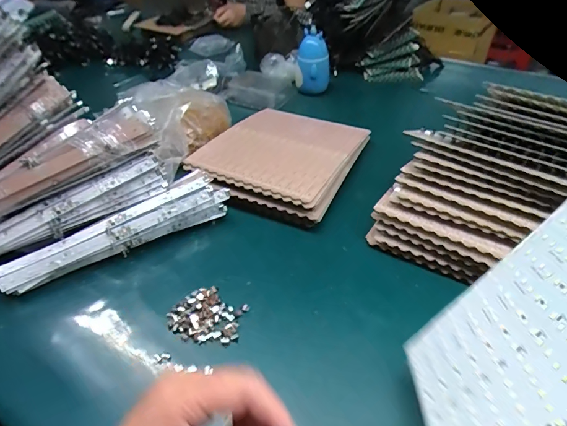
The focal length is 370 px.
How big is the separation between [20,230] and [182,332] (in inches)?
9.60

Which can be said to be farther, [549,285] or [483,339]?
[483,339]

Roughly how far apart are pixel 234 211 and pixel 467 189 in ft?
1.100

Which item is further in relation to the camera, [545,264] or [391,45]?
[391,45]

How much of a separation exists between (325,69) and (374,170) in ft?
1.193

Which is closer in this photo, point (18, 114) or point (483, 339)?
point (483, 339)

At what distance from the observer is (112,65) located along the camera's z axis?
44.77 inches

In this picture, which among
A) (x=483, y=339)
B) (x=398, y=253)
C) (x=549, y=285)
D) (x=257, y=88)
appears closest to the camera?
(x=549, y=285)

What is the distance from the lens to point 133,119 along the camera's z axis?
0.533 metres

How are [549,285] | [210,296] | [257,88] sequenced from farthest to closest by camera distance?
[257,88] → [210,296] → [549,285]

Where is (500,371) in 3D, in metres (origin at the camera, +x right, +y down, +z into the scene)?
(0.156, 0.114, 0.266)

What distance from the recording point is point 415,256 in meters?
0.507

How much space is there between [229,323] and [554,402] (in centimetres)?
31.6

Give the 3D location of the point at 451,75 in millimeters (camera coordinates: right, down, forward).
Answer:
(464, -378, 1020)

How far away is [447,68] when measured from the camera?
1.033m

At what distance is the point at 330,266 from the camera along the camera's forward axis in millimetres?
515

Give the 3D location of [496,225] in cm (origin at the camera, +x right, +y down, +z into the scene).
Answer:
(26.8, 1.6, 46.6)

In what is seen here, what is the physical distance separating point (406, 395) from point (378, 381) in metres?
0.031

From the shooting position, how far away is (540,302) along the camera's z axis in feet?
0.879

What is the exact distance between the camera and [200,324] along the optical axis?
17.10 inches

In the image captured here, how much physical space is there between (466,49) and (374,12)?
1.429 m

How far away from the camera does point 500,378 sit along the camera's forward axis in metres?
0.264

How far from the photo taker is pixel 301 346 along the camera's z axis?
1.403ft
